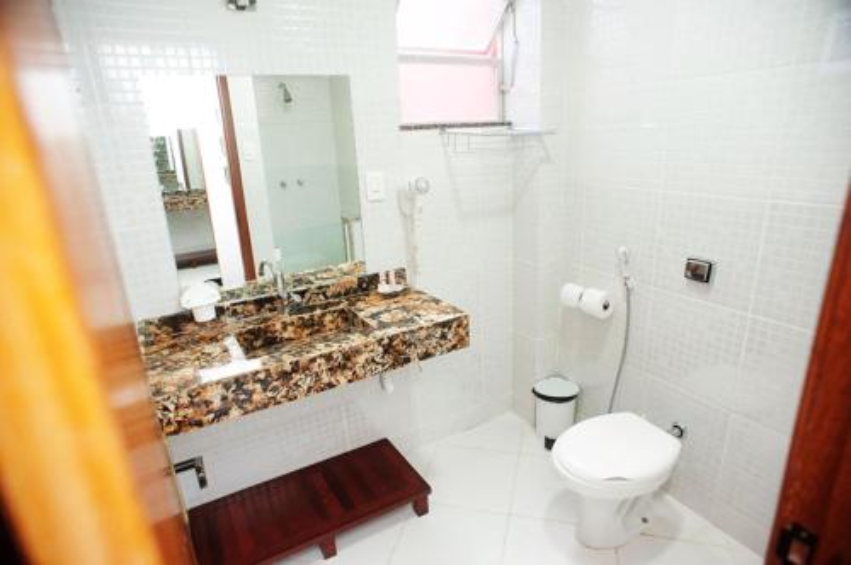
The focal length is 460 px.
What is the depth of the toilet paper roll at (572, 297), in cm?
218.2
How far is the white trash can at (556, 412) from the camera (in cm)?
233.0
